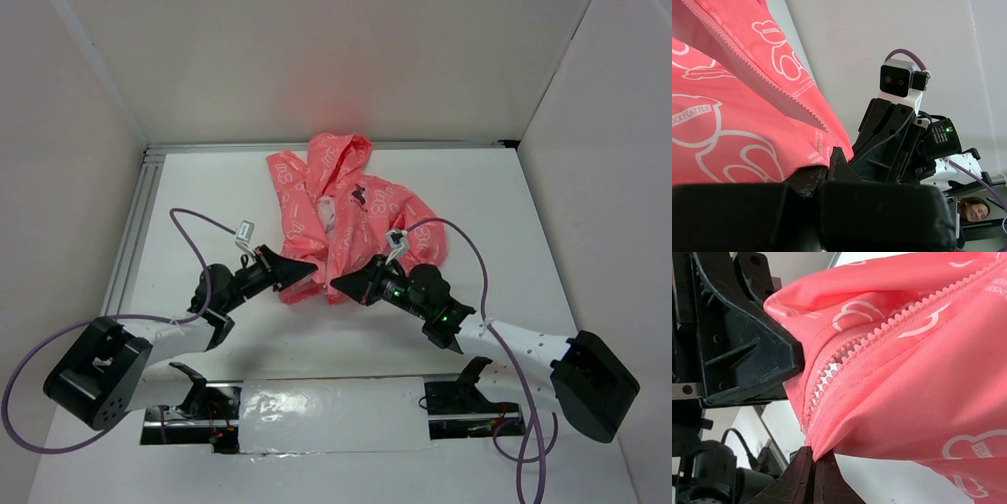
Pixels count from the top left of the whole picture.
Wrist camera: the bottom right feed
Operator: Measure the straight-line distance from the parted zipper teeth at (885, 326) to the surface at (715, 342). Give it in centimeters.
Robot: 12.2 cm
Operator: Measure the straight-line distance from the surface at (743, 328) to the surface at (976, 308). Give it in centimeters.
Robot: 13.1 cm
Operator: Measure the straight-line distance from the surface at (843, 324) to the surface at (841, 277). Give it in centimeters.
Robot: 3.3 cm
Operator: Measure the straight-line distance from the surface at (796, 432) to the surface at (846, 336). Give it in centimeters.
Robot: 41.4 cm
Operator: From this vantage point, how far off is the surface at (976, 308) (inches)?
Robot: 4.7 in
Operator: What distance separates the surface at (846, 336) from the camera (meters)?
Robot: 0.151 m
